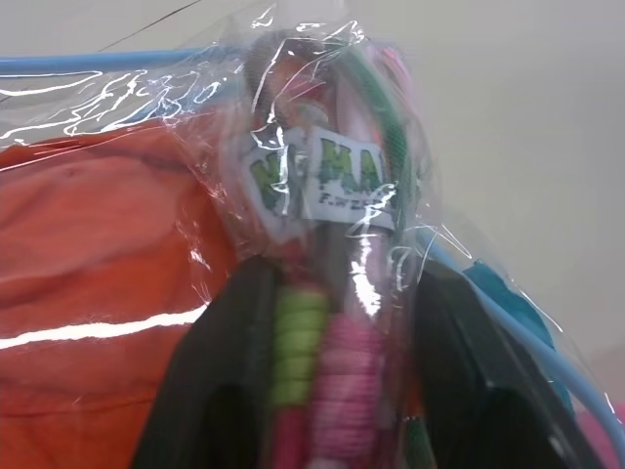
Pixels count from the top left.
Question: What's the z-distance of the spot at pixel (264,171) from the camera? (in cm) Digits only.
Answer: 9

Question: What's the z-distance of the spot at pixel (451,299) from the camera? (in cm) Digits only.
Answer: 7

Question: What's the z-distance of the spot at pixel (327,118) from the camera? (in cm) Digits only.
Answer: 9

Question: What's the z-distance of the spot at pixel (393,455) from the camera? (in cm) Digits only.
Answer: 7

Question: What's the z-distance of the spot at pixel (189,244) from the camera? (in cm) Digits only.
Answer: 10

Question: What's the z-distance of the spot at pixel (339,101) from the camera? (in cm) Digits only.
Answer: 9

